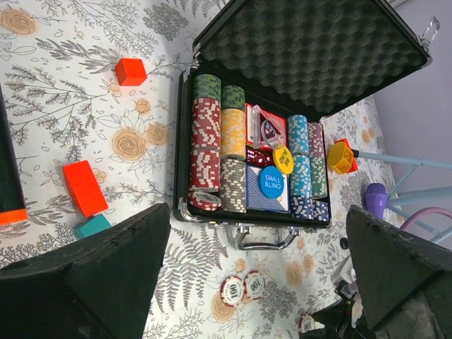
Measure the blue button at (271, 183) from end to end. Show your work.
Physical size ≈ 5.0 cm
Opposite edges: (271, 166), (271, 199)
Size in pixels = 199 - 166 = 33 px
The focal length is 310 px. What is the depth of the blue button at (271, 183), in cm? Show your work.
Depth = focal length × physical size / size in pixels = 310 × 5.0 / 33 = 47.0 cm
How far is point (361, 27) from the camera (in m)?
0.39
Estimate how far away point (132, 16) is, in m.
0.40
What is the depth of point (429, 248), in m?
0.09
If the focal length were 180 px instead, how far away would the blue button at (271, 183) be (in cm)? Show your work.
Depth = focal length × physical size / size in pixels = 180 × 5.0 / 33 = 27.3 cm
